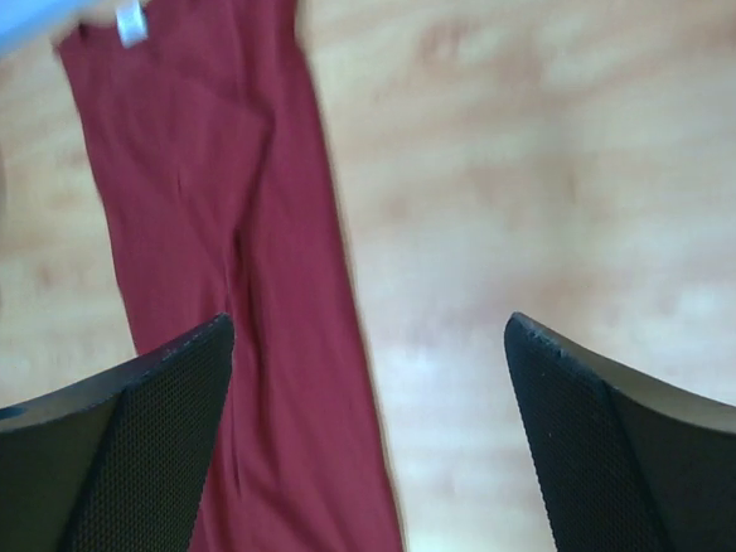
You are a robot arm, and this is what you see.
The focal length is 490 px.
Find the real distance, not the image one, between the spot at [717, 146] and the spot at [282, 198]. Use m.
Approximately 0.273 m
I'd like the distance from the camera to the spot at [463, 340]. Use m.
Approximately 0.318 m
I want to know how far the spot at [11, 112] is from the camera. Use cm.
Approximately 50.3 cm
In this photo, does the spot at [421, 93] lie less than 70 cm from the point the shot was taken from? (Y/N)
Y
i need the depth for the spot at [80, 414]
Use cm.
Approximately 7.9 cm
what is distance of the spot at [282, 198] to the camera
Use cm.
Approximately 36.4 cm
